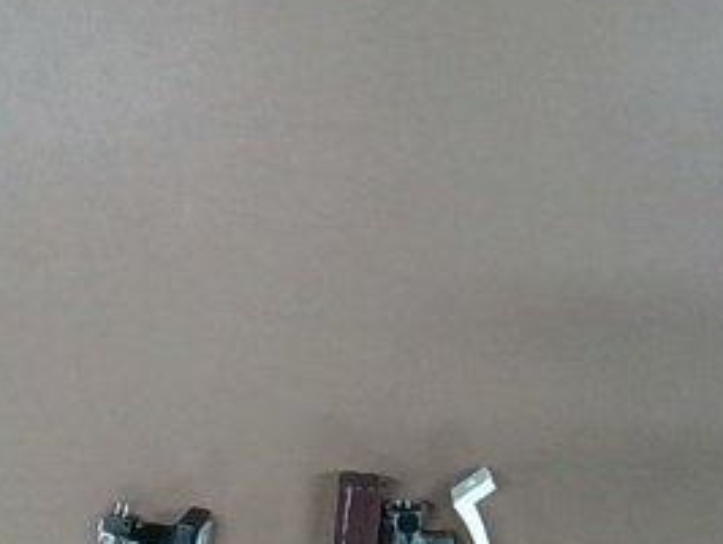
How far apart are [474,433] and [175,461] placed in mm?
178

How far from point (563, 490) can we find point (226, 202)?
26.2 centimetres

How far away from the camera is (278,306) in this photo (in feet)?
2.019

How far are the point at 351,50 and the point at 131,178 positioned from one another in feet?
0.475

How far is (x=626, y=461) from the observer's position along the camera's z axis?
63.5 centimetres

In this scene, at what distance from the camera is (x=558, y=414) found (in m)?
0.630

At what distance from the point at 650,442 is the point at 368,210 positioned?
0.215 metres

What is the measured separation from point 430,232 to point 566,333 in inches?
3.87

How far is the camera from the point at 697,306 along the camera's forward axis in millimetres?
628

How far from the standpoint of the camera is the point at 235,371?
61.8 centimetres

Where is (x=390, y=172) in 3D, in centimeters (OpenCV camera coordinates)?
(1.5, -5.6, 61.1)

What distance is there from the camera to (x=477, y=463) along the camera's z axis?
2.070 ft

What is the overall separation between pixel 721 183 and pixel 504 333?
147 mm

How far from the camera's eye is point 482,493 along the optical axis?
609 mm

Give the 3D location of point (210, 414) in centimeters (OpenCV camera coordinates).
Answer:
(-9.0, 8.5, 62.0)

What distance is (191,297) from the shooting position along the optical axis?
2.008 feet

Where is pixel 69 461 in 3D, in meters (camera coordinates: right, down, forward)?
(-0.177, 0.114, 0.618)

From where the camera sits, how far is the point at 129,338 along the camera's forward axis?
61.3 cm
